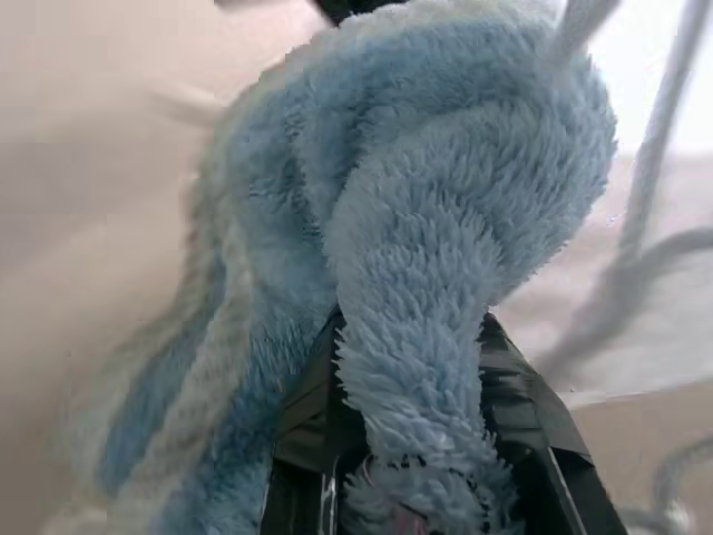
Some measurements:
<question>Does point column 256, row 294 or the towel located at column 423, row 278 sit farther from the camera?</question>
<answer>point column 256, row 294</answer>
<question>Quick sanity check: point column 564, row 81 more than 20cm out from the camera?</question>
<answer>no</answer>
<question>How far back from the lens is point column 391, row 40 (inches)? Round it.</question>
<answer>approx. 3in</answer>
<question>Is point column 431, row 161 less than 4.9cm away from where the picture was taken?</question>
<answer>no</answer>
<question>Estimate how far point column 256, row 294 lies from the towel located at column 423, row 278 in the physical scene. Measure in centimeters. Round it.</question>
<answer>approx. 4cm</answer>
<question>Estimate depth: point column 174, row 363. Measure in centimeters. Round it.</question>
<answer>approx. 10cm</answer>
